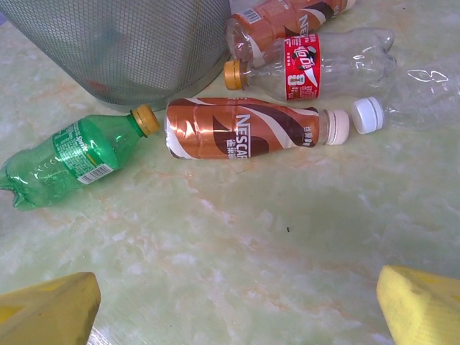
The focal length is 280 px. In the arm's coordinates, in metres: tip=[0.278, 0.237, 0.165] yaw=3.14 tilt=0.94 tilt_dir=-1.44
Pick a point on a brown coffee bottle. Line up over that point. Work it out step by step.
Brown coffee bottle: pixel (241, 129)
Where the gripper would land: (271, 305)
Offset right in the picture ≈ -0.010 m
Offset up in the picture ≈ 0.136 m
Picture right, in the arm's axes = (cos(yaw), sin(yaw)) = (cos(3.14), sin(3.14)) = (-1.000, 0.002)
Picture up, in the arm's axes = (-sin(yaw), cos(yaw)) = (-0.002, -1.000)
Move = offset right * picture right + offset up * picture up = -0.010 * (-1.000, 0.002) + 0.136 * (-0.002, -1.000) = (0.010, -0.136) m
Goal = tip + move = (0.278, 0.237) + (0.010, -0.136) = (0.288, 0.101) m
Length of the move = sqrt(0.010^2 + (-0.136)^2) = 0.136 m
Lined up already (within 0.02 m)? 0.136 >= 0.02, so no
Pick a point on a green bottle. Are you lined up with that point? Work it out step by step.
Green bottle: pixel (61, 159)
Where the gripper would land: (271, 305)
Offset right in the picture ≈ -0.179 m
Offset up in the picture ≈ 0.125 m
Picture right, in the arm's axes = (cos(yaw), sin(yaw)) = (cos(3.14), sin(3.14)) = (-1.000, 0.002)
Picture up, in the arm's axes = (-sin(yaw), cos(yaw)) = (-0.002, -1.000)
Move = offset right * picture right + offset up * picture up = -0.179 * (-1.000, 0.002) + 0.125 * (-0.002, -1.000) = (0.179, -0.125) m
Goal = tip + move = (0.278, 0.237) + (0.179, -0.125) = (0.457, 0.112) m
Length of the move = sqrt(0.179^2 + (-0.125)^2) = 0.218 m
Lined up (within 0.02 m)? 0.218 >= 0.02, so no
